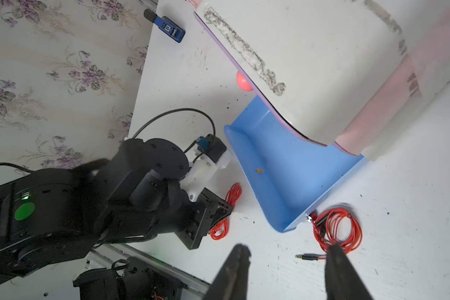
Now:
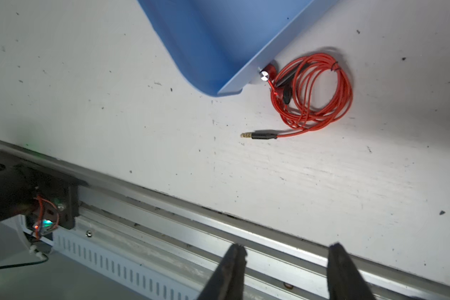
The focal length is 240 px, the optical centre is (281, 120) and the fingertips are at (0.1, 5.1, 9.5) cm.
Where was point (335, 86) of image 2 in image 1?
[350, 227]
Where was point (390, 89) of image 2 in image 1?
[383, 231]
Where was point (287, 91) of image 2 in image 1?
[323, 229]
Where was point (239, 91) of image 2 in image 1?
[295, 227]
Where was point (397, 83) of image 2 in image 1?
[387, 228]
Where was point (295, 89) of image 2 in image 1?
[327, 228]
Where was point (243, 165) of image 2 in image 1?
[296, 279]
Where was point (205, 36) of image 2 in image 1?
[276, 193]
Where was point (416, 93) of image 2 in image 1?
[399, 235]
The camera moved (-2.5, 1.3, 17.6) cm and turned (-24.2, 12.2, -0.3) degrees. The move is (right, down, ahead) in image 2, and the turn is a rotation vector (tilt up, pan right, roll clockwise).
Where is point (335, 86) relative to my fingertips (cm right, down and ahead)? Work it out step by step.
Match in image 1: (350, 227)
Lens distortion: small
Corrected for the turn = (350, 227) rotated by (24.2, -12.2, 0.3) degrees = (293, 117)
Shift in x = 293 - 335 = -42 px
Pixels from centre = 293 - 281 = 12 px
Depth = (focal length * move right - pixels from centre * move ahead) / shift = (240 * (-2.5) - 12 * 17.6) / (-42) = (-600 - 211.2) / (-42) = -811.2 / (-42) = 19.3 cm
Right of the camera ~ 4.4 cm
Down from the camera ~ -2.5 cm
Offset = (right, down, depth) - fingertips = (4.4, -2.5, 19.3) - (0.1, 5.1, 9.5) = (4.3, -7.6, 9.8) cm
Between the fingers? no
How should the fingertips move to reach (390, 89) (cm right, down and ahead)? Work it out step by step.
Match in image 1: (383, 231)
Lens distortion: small
Corrected for the turn = (383, 231) rotated by (24.2, -12.2, 0.3) degrees = (320, 120)
Shift in x = 320 - 390 = -70 px
Pixels from centre = 320 - 281 = 39 px
Depth = (focal length * move right - pixels from centre * move ahead) / shift = (240 * (-2.5) - 39 * 17.6) / (-70) = (-600 - 686.4) / (-70) = -1286.4 / (-70) = 18.4 cm
Right of the camera ~ 8.3 cm
Down from the camera ~ -2.2 cm
Offset = (right, down, depth) - fingertips = (8.3, -2.2, 18.4) - (0.1, 5.1, 9.5) = (8.2, -7.3, 8.9) cm
Between the fingers? no
